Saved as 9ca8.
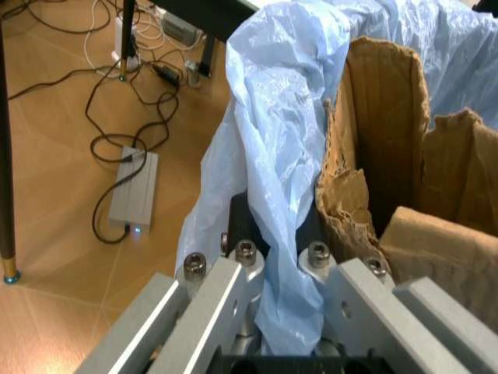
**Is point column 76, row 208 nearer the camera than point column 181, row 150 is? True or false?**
true

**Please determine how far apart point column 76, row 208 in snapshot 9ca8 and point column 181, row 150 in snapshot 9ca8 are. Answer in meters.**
0.440 meters

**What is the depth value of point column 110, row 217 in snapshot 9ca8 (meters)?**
0.836 meters

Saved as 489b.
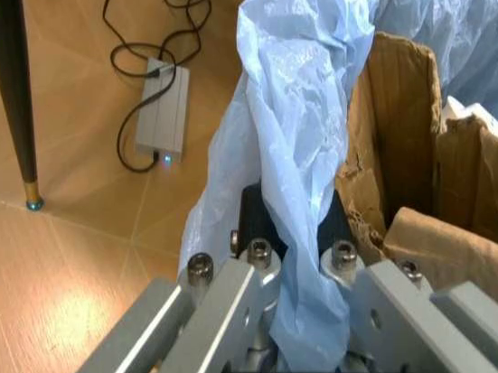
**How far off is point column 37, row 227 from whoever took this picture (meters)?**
0.729 meters

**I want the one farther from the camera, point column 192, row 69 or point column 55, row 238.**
point column 192, row 69

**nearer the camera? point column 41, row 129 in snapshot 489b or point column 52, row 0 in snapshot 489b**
point column 41, row 129 in snapshot 489b

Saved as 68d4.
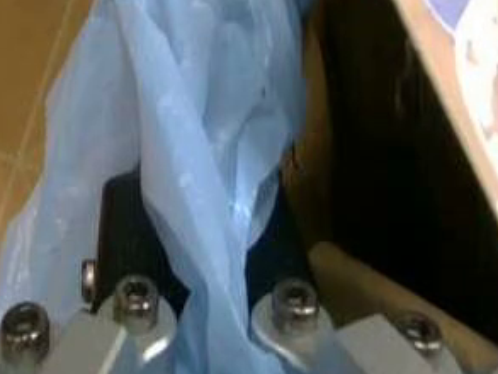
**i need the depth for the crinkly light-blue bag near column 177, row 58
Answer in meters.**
0.092 meters

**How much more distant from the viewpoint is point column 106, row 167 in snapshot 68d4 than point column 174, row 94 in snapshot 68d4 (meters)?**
0.025 meters

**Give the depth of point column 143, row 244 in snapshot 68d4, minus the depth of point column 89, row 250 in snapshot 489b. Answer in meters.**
-0.648 meters

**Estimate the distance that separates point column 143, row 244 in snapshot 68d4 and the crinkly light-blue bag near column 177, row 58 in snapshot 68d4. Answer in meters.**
0.027 meters

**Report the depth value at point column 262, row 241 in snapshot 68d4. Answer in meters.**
0.106 meters

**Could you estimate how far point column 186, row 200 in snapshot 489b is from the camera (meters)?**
0.873 meters

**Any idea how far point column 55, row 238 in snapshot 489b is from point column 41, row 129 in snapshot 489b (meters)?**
0.243 meters

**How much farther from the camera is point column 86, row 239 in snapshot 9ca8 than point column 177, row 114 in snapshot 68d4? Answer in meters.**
0.725 meters

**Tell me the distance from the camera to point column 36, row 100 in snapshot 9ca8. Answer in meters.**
0.963 meters

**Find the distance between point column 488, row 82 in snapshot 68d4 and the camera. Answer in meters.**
0.074 meters

